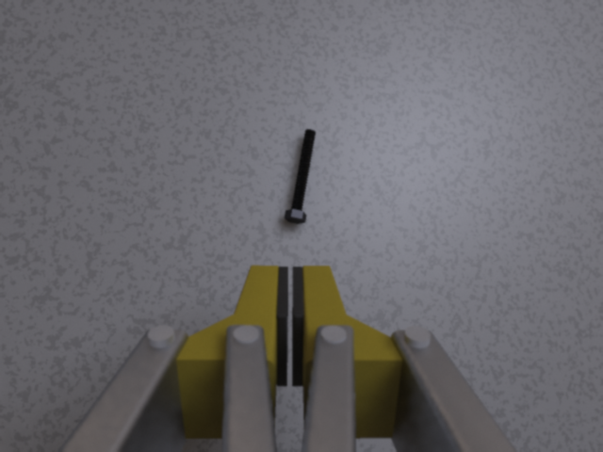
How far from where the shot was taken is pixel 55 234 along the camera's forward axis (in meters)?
0.150

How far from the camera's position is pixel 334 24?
0.186m

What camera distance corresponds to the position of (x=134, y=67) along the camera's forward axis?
0.167 metres

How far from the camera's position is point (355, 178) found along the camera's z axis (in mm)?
173

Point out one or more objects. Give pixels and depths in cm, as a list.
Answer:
- bolt [301, 180]: 16.4 cm

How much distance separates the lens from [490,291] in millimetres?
173

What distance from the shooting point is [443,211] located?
0.580ft

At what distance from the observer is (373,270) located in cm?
16.7

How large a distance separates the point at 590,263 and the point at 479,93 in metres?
0.075

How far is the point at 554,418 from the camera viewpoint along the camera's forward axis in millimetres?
167

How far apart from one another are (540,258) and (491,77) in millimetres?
72

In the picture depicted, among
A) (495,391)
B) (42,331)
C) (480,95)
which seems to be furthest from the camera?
(480,95)

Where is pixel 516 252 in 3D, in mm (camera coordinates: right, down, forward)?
(77, 10, 178)

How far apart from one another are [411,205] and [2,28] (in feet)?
0.484

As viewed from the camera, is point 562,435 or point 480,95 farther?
point 480,95

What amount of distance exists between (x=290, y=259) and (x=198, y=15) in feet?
0.303

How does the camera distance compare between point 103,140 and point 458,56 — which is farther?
point 458,56

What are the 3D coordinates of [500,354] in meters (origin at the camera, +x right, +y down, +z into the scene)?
(0.067, 0.043, 0.168)
